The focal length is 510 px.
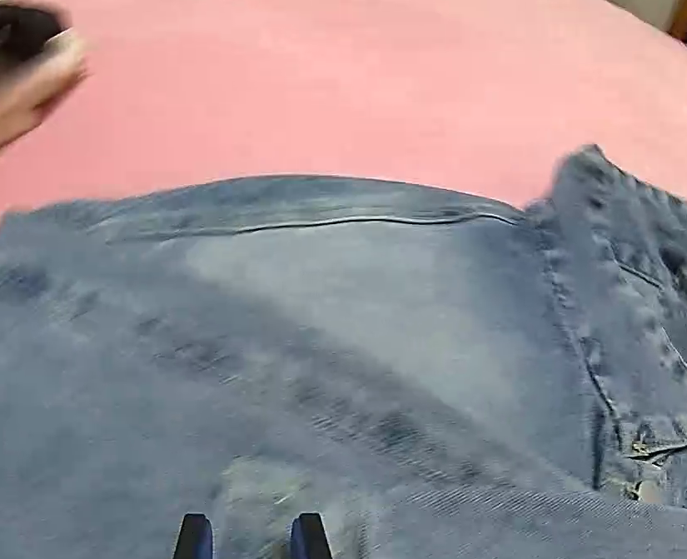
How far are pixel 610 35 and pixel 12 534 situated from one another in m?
0.732

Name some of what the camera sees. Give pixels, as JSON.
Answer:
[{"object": "denim jacket", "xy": [330, 371]}, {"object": "pink bedspread", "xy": [330, 55]}]

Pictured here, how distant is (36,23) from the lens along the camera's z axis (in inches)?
10.07

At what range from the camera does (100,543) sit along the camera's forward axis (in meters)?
0.115

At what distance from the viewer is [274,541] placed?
0.383 feet

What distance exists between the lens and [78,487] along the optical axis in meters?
0.126

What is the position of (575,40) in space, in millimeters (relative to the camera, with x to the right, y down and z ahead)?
(244, -255, 452)

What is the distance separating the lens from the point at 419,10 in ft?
1.287

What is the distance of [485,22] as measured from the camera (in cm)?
40.2

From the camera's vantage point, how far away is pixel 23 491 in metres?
0.123

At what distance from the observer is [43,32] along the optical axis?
0.265 metres

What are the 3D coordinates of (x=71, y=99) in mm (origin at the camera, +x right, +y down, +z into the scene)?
(-163, -125, 284)
